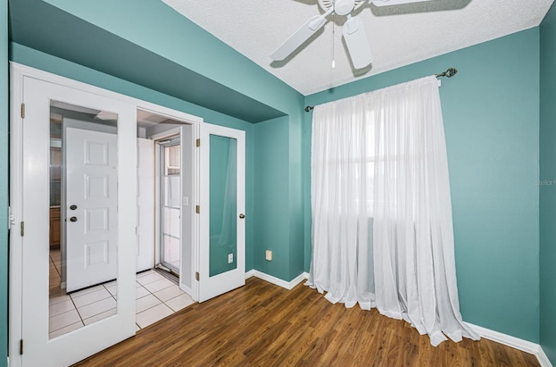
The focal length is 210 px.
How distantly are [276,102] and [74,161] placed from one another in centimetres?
210

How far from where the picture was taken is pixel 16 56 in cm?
148

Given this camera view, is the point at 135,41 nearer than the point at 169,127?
Yes

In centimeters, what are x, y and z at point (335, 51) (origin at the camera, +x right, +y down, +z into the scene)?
(59, -137, 213)

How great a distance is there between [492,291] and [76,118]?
4.01 metres

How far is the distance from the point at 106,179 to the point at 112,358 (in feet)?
4.94

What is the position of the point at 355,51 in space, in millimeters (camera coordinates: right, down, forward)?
(575, -977, 1521)

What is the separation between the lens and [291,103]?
294 centimetres

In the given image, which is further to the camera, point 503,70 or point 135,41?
point 503,70

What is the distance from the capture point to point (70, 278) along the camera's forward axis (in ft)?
6.13

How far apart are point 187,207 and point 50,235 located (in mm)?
1295

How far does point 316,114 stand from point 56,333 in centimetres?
340

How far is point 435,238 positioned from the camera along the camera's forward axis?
2.06 m

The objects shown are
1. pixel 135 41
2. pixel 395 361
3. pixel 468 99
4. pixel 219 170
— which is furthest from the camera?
pixel 219 170

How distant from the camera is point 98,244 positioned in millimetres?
2030

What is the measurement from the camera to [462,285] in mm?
2042

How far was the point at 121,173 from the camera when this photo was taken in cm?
195

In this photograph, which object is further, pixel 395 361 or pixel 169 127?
pixel 169 127

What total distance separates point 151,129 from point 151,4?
101 inches

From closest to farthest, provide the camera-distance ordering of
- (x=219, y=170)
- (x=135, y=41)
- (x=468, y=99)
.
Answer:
(x=135, y=41) < (x=468, y=99) < (x=219, y=170)

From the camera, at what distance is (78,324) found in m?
1.75

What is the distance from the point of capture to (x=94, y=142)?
1866 millimetres

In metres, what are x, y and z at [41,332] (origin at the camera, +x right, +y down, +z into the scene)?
(-1.73, 1.09, 1.56)
